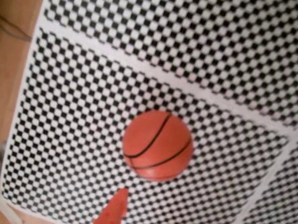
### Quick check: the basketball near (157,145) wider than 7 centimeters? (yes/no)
No

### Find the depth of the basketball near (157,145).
11.4 centimeters

